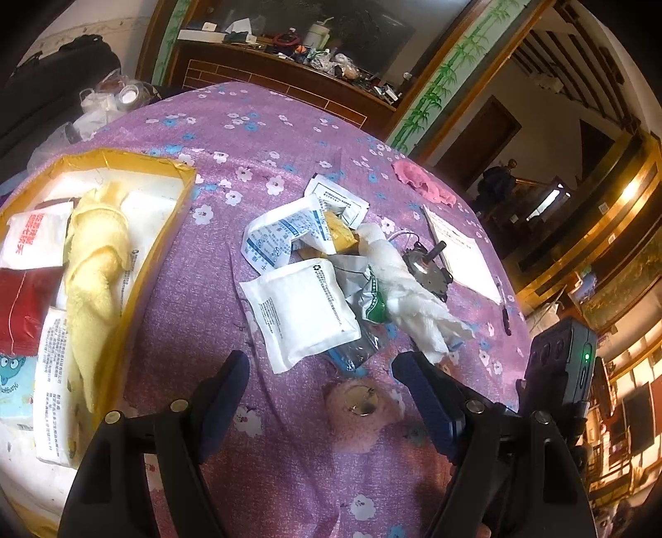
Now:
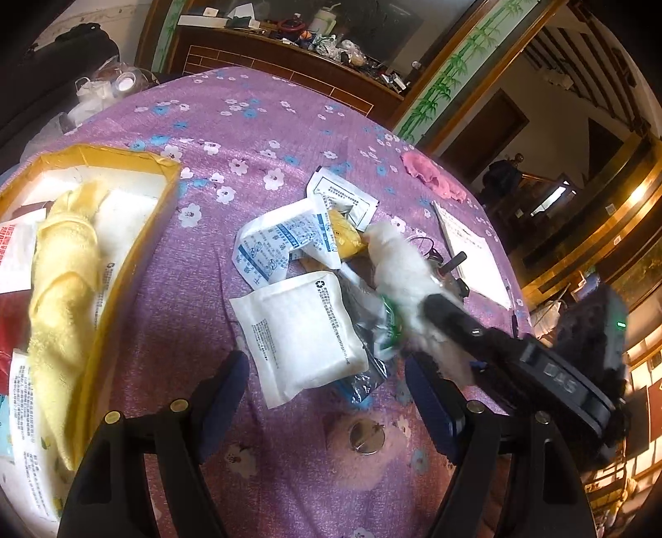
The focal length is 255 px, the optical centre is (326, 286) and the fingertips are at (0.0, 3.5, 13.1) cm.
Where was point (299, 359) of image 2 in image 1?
[300, 330]
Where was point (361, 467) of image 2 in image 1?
[357, 428]
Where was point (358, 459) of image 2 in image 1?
[354, 420]
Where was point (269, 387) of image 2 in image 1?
[274, 355]
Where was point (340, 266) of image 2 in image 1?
[334, 254]
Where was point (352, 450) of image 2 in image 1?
[348, 411]
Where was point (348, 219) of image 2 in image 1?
[341, 219]
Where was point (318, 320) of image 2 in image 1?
[316, 297]
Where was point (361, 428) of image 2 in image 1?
[357, 392]
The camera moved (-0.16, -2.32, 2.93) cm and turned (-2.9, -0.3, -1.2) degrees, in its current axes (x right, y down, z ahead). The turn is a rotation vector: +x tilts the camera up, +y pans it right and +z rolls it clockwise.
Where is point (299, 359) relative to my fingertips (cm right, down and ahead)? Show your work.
In image 1: (300, 330)
Lens distortion: small
Without the rotation = (300, 330) rotated by (2.9, 0.3, 1.2) degrees = (301, 316)
Disparity in y = 316 - 359 = -43 px
Pixels from centre = 316 - 286 = 30 px
Depth = (focal length * move down - pixels from centre * move ahead) / disparity = (255 * (-2.32) - 30 * 2.93) / (-43) = (-591.6 - 87.9) / (-43) = -679.5 / (-43) = 15.8 cm
Right of the camera ≈ -1.8 cm
Down from the camera ≈ 4.7 cm
From the fingertips = (right, down, depth) - fingertips = (-1.8, 4.7, 15.8) - (0.0, 3.5, 13.1) = (-1.8, 1.2, 2.7) cm
Between the fingers? no
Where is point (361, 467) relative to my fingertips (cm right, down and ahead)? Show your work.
In image 1: (357, 428)
Lens distortion: too large to triangulate
Depth ≈ 12.5 cm
Right of the camera ≈ 2.1 cm
Down from the camera ≈ 11.0 cm
From the fingertips = (right, down, depth) - fingertips = (2.1, 11.0, 12.5) - (0.0, 3.5, 13.1) = (2.1, 7.5, -0.6) cm
Between the fingers? no
